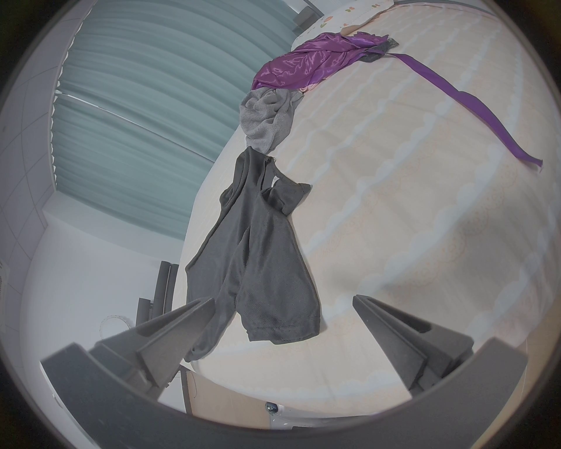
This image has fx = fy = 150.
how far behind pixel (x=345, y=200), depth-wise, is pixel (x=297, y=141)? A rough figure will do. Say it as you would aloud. Five inches.
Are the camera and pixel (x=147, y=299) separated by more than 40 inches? Yes.
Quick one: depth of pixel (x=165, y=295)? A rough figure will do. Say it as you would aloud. Sixty-six inches.
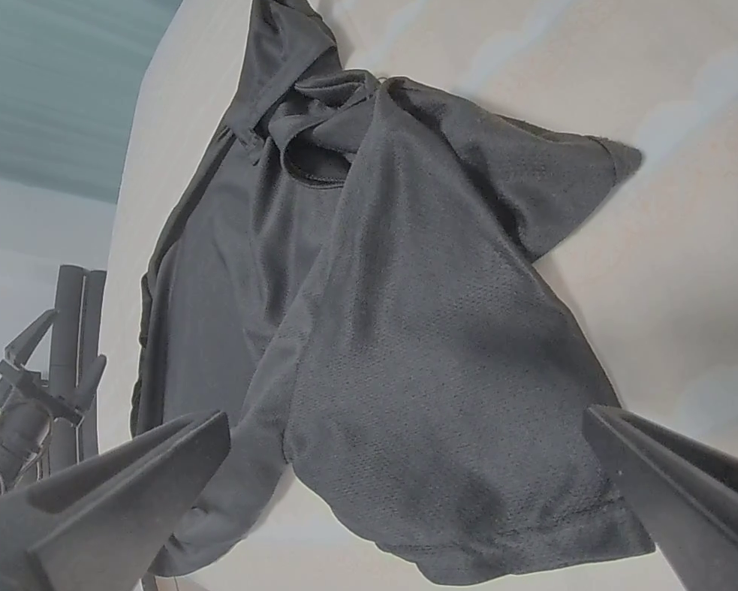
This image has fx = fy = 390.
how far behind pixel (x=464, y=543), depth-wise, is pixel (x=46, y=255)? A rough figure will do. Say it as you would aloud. Seventy-one inches.
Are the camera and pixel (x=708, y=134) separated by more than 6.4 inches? No.
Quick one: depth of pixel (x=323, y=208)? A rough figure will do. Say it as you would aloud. Nine inches.
